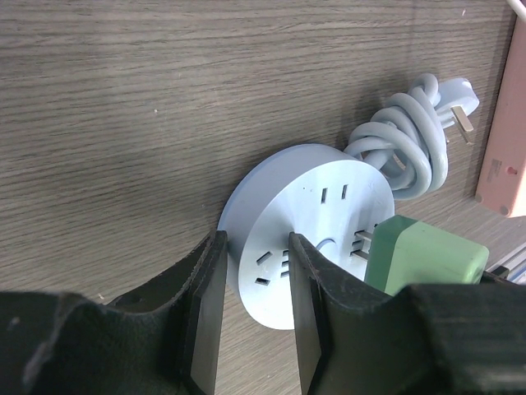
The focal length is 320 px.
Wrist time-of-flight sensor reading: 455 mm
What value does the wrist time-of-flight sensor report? 455 mm
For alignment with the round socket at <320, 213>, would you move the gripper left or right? right
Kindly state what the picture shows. The picture shows a black robotic gripper above a round white power socket, with a green plug-like object and a bundled white cable nearby on a wood-grain surface.
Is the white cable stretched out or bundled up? Mostly bundled up
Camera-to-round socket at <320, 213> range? 157 millimeters
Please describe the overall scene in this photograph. A round white power socket with several slots lies on a grey wood-grain surface, with its white cable bundled beside it. A pale green block-shaped object is positioned at the right side of the socket, with metal prongs visible between them. Black gripper fingers extend into view from the bottom edge, and part of a pink object appears at the upper right.
